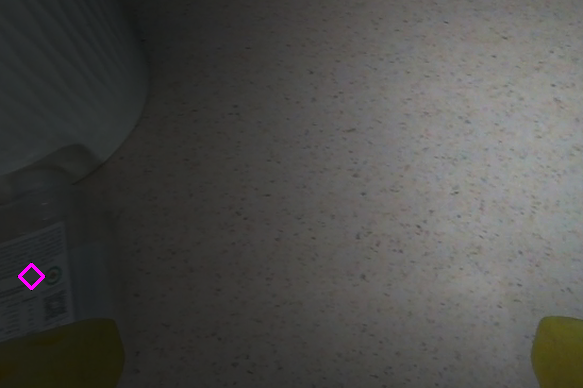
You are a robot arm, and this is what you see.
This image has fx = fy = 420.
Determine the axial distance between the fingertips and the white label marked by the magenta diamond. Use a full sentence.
In the gripper's forward direction, the gap from the tips to the white label marked by the magenta diamond measures 0.149 metres.

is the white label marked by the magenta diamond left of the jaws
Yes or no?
Yes

